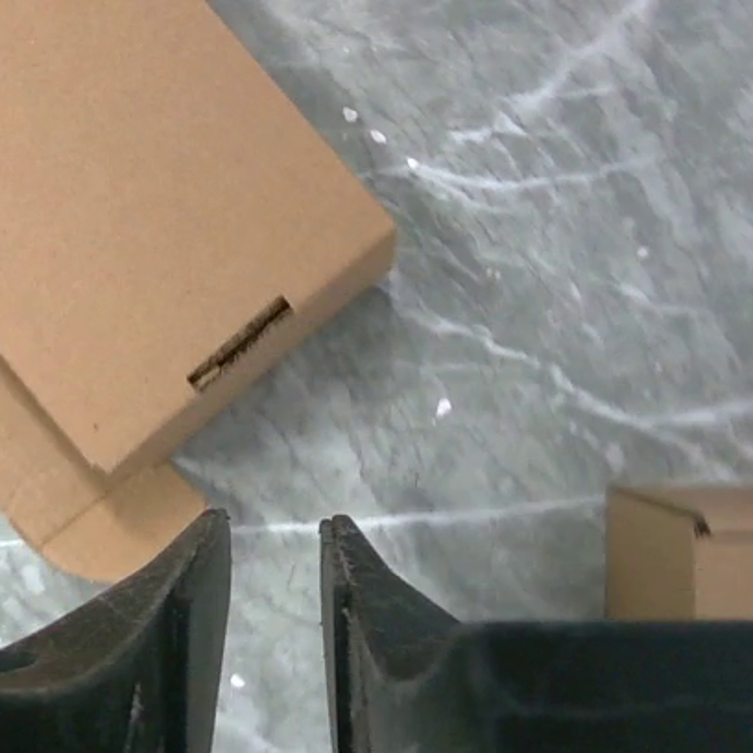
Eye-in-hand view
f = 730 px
Input: Measured only along the gripper's pointing direction, how far away from the fingertips is the larger brown cardboard box at pixel (65,211)?
Output: The larger brown cardboard box at pixel (65,211) is 68 mm ahead.
Input: sideways move needed to align with the larger brown cardboard box at pixel (65,211)?
Output: About 54 mm left, I think.
